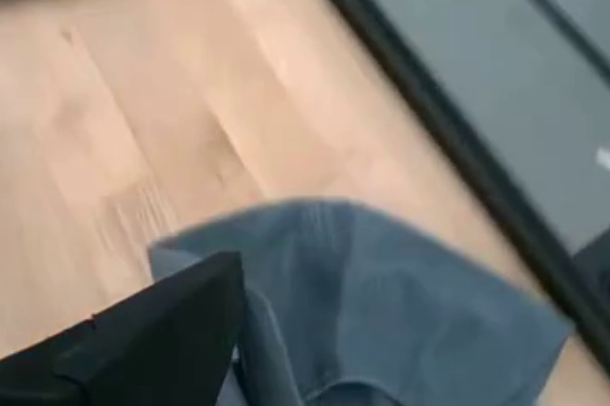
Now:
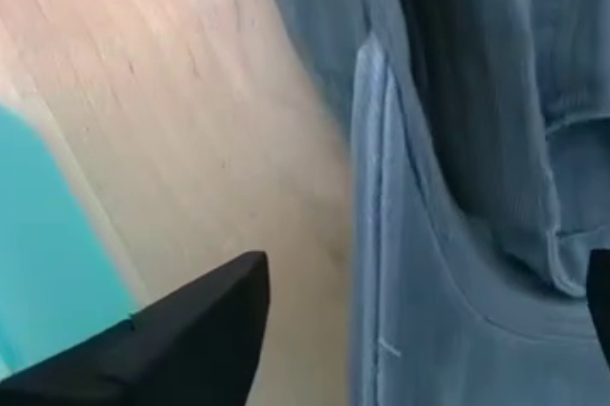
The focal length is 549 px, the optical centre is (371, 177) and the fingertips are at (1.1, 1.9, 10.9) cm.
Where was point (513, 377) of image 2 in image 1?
out of view
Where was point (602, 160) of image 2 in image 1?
[359, 405]
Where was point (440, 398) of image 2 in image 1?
out of view
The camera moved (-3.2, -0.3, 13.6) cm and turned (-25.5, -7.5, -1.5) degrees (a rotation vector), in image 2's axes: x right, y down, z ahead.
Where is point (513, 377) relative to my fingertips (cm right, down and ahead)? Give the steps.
Same point in image 1: out of view, so can't triangulate
Estimated depth ≈ 13.9 cm
Right of the camera = (x − centre x) × depth ÷ focal length = (513 − 371) × 13.9 ÷ 549 = 3.6 cm
Down from the camera = (y − centre y) × depth ÷ focal length = (377 − 177) × 13.9 ÷ 549 = 5.1 cm
From the fingertips = (right, down, depth) − fingertips = (3.6, 5.1, 13.9) − (1.1, 1.9, 10.9) = (2.5, 3.2, 3.0) cm
Between the fingers? no
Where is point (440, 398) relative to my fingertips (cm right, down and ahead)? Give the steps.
Same point in image 1: out of view, so can't triangulate
Estimated depth ≈ 13.6 cm
Right of the camera = (x − centre x) × depth ÷ focal length = (440 − 371) × 13.6 ÷ 549 = 1.7 cm
Down from the camera = (y − centre y) × depth ÷ focal length = (398 − 177) × 13.6 ÷ 549 = 5.5 cm
From the fingertips = (right, down, depth) − fingertips = (1.7, 5.5, 13.6) − (1.1, 1.9, 10.9) = (0.6, 3.6, 2.7) cm
Between the fingers? no
